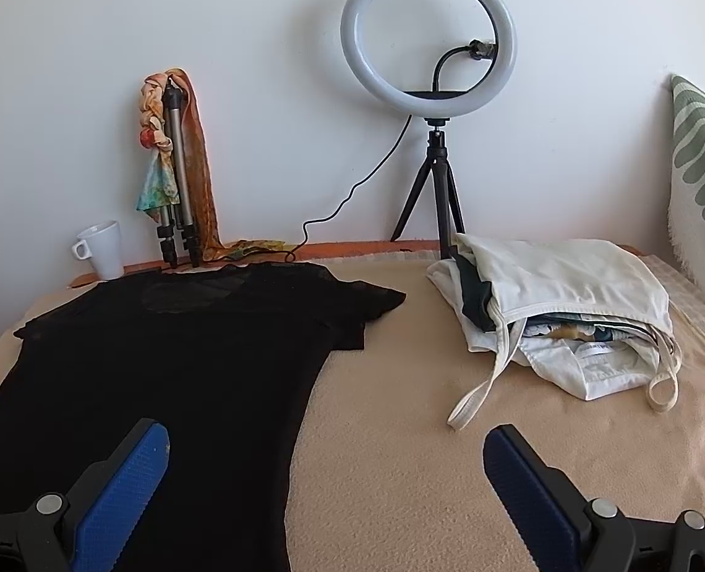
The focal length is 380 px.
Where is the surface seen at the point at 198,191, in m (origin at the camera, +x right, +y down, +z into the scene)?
(-0.241, -0.155, 0.560)

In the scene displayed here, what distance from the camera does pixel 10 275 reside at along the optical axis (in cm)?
63.2

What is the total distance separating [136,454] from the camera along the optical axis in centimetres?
7.9

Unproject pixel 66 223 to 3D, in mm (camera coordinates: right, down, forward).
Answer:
(-566, -139, 600)

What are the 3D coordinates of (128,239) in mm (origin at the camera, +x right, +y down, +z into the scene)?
(-419, -96, 631)

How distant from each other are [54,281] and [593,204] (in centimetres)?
114.1

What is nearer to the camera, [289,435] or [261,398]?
[289,435]

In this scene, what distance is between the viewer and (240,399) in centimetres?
29.3

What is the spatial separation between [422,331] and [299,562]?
10.20 inches

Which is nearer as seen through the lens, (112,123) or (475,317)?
(475,317)

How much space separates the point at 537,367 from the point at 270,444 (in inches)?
8.96

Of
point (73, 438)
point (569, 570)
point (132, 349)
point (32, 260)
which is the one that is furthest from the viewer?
point (32, 260)

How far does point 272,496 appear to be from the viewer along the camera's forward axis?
0.208 m

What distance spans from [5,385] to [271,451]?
14.03 inches

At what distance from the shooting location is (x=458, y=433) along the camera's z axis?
0.856ft

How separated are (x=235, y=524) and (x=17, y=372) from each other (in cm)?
36.4

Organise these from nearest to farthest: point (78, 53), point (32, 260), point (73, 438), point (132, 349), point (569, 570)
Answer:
point (569, 570), point (73, 438), point (132, 349), point (78, 53), point (32, 260)

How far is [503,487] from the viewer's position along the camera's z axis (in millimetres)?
89

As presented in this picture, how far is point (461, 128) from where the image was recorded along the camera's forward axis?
57.9 centimetres

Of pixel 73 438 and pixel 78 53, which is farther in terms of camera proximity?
pixel 78 53

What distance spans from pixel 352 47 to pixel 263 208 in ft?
1.000

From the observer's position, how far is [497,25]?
420 millimetres

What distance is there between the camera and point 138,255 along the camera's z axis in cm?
64.5
